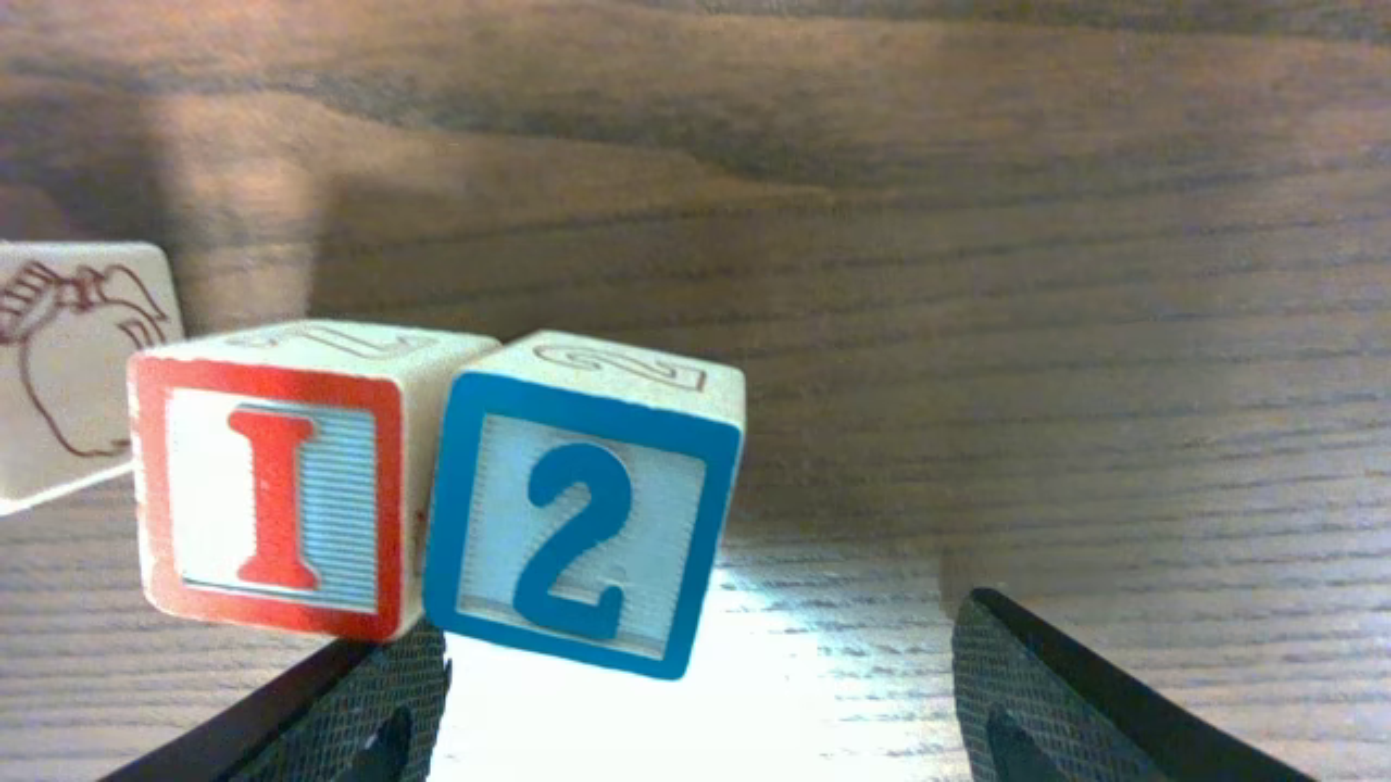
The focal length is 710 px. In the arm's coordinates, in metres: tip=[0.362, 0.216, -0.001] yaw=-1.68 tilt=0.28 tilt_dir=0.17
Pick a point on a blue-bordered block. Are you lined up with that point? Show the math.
Blue-bordered block: at (592, 437)
Going straight down, the gripper lands at: (693, 611)
Offset right in the picture ≈ -0.008 m
Offset up in the picture ≈ 0.033 m
Picture right, in the arm's axes = (cos(yaw), sin(yaw)) = (cos(-1.68), sin(-1.68)) = (-0.109, -0.994)
Picture up, in the arm's axes = (-sin(yaw), cos(yaw)) = (0.994, -0.109)
Move = offset right · picture right + offset up · picture up = -0.008 · (-0.109, -0.994) + 0.033 · (0.994, -0.109) = (0.034, 0.004) m
Goal = tip + move = (0.362, 0.216) + (0.034, 0.004) = (0.396, 0.220) m
Distance to move = √(0.034² + 0.004²) = 0.034 m
Lined up (within 0.02 m)? 0.034 ≥ 0.02, so no
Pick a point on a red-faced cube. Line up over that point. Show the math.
Red-faced cube: at (287, 411)
Going straight down, the gripper lands at: (693, 611)
Offset right in the picture ≈ -0.039 m
Offset up in the picture ≈ 0.036 m
Picture right, in the arm's axes = (cos(yaw), sin(yaw)) = (cos(-1.68), sin(-1.68)) = (-0.109, -0.994)
Picture up, in the arm's axes = (-sin(yaw), cos(yaw)) = (0.994, -0.109)
Move = offset right · picture right + offset up · picture up = -0.039 · (-0.109, -0.994) + 0.036 · (0.994, -0.109) = (0.040, 0.035) m
Goal = tip + move = (0.362, 0.216) + (0.040, 0.035) = (0.402, 0.251) m
Distance to move = √(0.040² + 0.035²) = 0.053 m
Lined up to begin with (within 0.02 m)? 0.053 ≥ 0.02, so no
